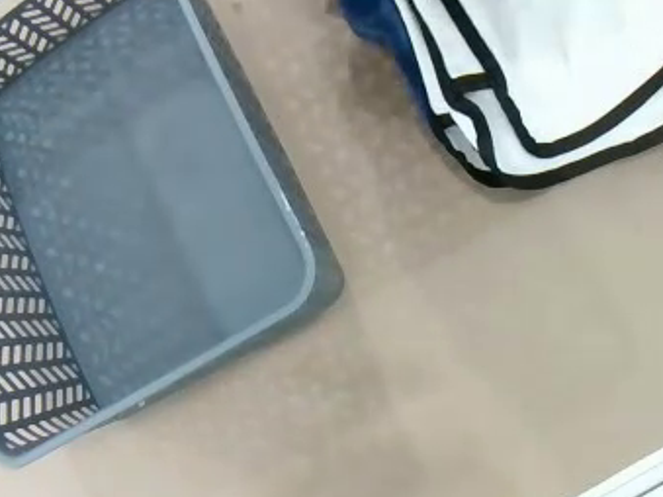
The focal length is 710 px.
Q: Please compare point column 632, row 314 and point column 306, row 28 and say which is nearer to the camera.
[A] point column 306, row 28
[B] point column 632, row 314
A: B
Q: What's the camera depth reading for point column 347, row 462?
[A] 28.3 in
[B] 6.8 in
[C] 11.0 in
[D] 17.6 in
A: D
Q: How far is point column 394, row 120 from me, looking through this camera?
[A] 9.2 in
[B] 18.2 in
A: B
Q: What's the range from the camera to point column 411, row 175?
[A] 33.6 in
[B] 18.0 in
A: B
Q: What's the camera depth reading for point column 351, row 298?
[A] 18.0 in
[B] 39.5 in
A: A
Q: What depth does the camera see point column 102, row 106 at?
[A] 9.7 in
[B] 19.9 in
A: B
